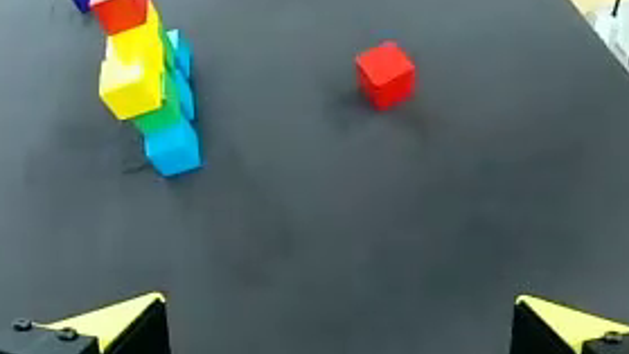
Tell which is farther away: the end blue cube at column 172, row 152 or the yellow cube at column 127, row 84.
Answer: The end blue cube
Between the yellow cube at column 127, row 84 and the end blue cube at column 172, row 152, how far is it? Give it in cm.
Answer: 6.3 cm
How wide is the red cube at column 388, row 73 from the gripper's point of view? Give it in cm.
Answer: 3.9 cm
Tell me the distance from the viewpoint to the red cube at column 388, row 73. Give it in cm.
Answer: 32.2 cm
